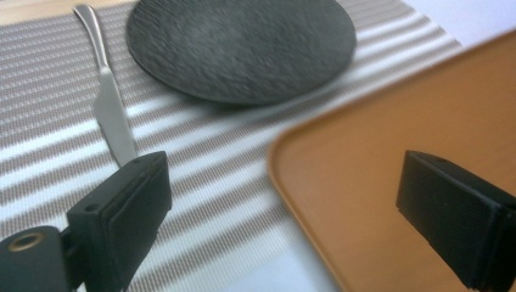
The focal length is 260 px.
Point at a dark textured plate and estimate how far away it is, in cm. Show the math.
Position in the image: (241, 51)
Edge pixels: (130, 52), (352, 52)
Span in the image = 352 - 130 = 222 px
Real span ≈ 18.6 cm
Distance = focal length × real span / span in the image = 260 × 18.6 / 222 = 21.8 cm
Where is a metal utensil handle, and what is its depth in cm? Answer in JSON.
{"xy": [84, 12], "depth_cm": 26.6}
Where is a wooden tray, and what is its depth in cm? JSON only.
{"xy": [443, 113], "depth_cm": 22.2}
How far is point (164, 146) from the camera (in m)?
0.187
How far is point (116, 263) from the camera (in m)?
0.061
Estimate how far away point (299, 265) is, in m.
0.151
